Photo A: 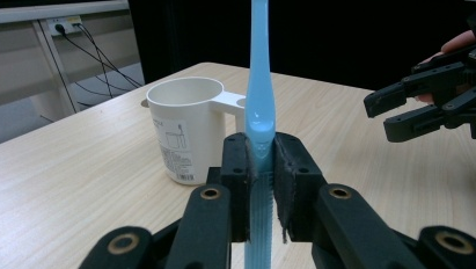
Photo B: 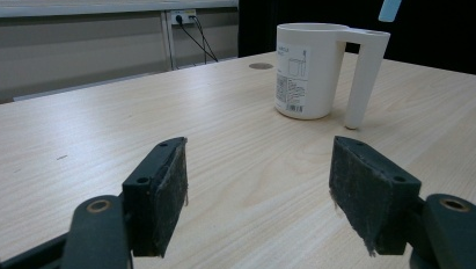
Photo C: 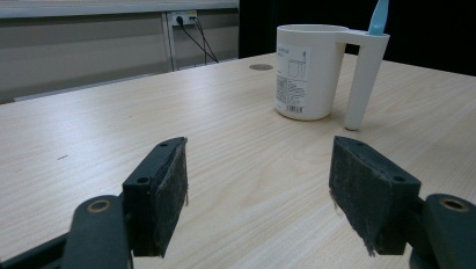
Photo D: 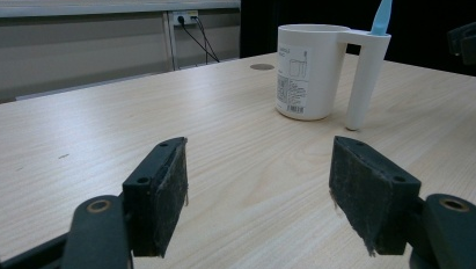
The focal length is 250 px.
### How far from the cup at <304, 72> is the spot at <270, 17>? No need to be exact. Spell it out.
one thousand two hundred sixty-six millimetres

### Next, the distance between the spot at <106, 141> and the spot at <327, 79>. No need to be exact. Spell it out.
two hundred thirty-six millimetres

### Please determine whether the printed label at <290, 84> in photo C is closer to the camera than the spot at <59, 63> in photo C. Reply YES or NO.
YES

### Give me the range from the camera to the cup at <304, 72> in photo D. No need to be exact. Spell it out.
two hundred sixty-two millimetres

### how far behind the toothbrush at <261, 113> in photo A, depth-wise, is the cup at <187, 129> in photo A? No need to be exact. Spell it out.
one hundred forty-five millimetres

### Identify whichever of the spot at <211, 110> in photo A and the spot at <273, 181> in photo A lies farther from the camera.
the spot at <211, 110> in photo A

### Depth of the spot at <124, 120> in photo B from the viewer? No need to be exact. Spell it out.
two hundred ninety-three millimetres

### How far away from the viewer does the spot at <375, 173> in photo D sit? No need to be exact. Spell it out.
seventy-two millimetres

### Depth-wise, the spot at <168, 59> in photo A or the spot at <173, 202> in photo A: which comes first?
the spot at <173, 202> in photo A

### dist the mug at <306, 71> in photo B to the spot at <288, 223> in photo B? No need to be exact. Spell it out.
one hundred sixty millimetres

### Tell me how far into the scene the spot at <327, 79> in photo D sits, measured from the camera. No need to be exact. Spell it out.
two hundred sixty-four millimetres

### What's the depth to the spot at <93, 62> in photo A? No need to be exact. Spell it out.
one thousand five hundred seven millimetres

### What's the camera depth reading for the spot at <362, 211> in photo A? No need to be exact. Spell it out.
sixty millimetres

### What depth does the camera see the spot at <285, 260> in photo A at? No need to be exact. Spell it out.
two hundred one millimetres

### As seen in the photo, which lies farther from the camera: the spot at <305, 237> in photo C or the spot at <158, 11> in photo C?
the spot at <158, 11> in photo C

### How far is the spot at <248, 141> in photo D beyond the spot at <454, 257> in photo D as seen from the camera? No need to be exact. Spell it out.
two hundred eight millimetres

